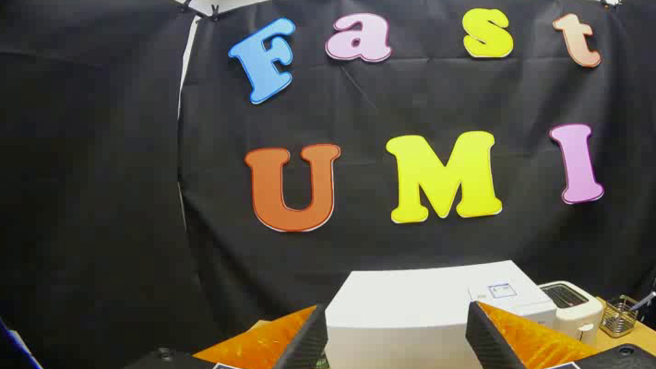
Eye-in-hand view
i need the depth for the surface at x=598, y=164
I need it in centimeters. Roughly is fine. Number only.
63
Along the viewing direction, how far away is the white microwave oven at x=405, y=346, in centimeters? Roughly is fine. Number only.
38
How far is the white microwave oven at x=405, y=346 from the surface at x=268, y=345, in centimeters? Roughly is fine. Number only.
37
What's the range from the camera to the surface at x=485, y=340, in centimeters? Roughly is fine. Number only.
10
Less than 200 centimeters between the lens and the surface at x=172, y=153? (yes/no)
Yes.
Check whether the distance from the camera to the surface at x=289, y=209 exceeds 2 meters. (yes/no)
No.
